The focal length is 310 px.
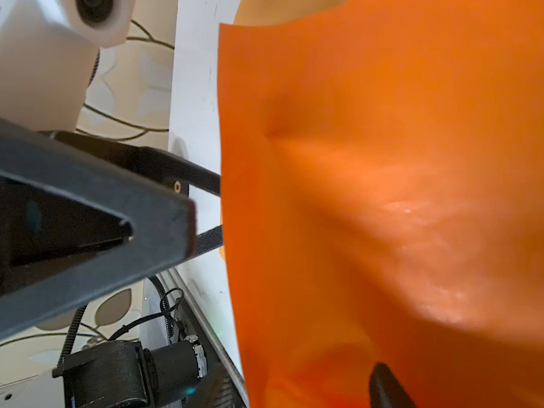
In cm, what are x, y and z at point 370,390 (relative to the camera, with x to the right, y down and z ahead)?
(3.0, 5.2, 9.1)

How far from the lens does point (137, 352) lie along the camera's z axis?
0.383 meters

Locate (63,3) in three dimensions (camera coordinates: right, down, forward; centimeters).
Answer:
(-6.5, -5.8, 10.3)

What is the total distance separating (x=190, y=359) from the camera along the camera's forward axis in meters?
0.406

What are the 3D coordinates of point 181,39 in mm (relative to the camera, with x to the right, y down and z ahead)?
(-131, -228, 477)

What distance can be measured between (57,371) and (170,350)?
11.4 centimetres

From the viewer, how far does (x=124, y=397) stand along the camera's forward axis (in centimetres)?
34.3

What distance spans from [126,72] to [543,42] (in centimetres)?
60.8

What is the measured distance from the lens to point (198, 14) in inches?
16.44

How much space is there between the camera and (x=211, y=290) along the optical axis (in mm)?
413

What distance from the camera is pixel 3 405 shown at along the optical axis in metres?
0.311

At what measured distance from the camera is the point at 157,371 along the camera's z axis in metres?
0.382

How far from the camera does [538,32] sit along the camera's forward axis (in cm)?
7.3

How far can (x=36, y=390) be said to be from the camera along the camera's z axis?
0.327m
